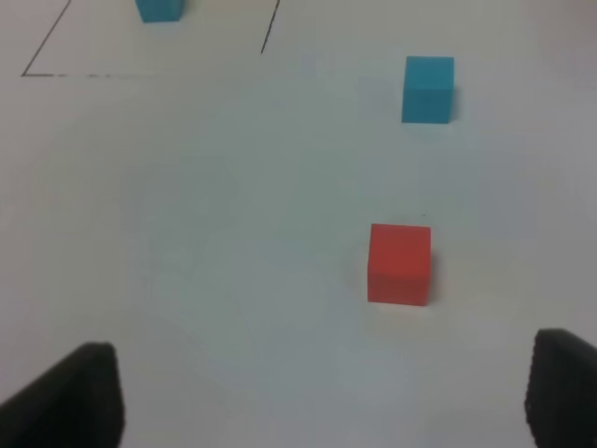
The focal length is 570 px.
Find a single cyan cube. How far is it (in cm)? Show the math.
Position in the image: (428, 90)
Edge pixels: (427, 122), (429, 57)
Size in the image = √((429 - 427)² + (122 - 57)²) = 65 px
Real size ≈ 5.4 cm
Distance = focal length × real size / size in the image = 570 × 5.4 / 65 = 47.4 cm
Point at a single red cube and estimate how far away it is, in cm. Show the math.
Position in the image: (398, 265)
Edge pixels: (397, 303), (402, 225)
Size in the image = √((402 - 397)² + (303 - 225)²) = 78 px
Real size ≈ 5.4 cm
Distance = focal length × real size / size in the image = 570 × 5.4 / 78 = 39.5 cm
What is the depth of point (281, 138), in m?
0.509
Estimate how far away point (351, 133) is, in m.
0.506
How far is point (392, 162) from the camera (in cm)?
48.1
